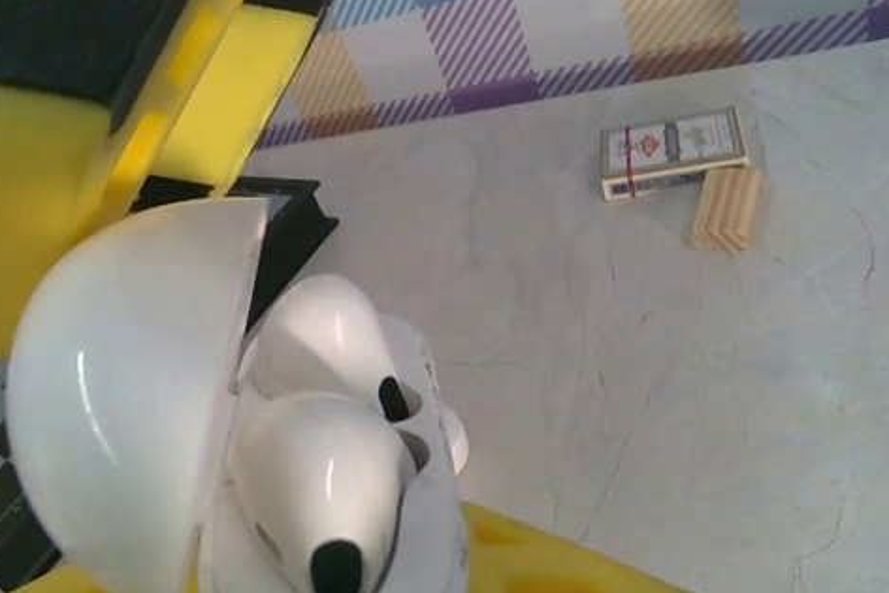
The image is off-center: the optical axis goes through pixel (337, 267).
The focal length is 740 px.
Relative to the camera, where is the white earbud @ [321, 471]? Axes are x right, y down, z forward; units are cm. [-0.1, 1.5, 5.6]
